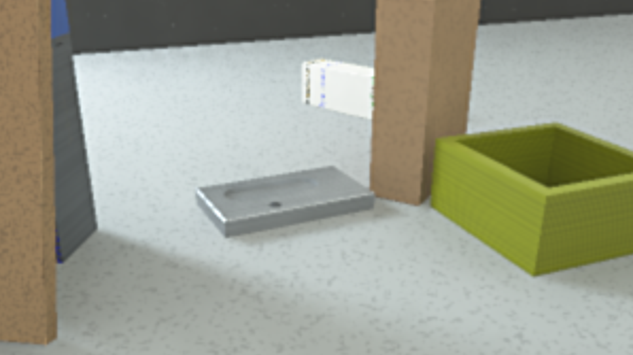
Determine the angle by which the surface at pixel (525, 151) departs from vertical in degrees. 0°
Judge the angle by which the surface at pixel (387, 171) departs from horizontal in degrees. 90°
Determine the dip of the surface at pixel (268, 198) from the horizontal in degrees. 5°
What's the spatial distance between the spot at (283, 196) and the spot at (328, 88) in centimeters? 22.9 centimeters
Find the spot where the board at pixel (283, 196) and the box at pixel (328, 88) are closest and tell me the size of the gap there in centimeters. 14.2 centimeters
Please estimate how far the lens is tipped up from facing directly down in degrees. 69°
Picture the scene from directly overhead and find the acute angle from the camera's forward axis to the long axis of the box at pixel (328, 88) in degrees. 47°
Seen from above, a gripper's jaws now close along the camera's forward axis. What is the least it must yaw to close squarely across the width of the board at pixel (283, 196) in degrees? 26°
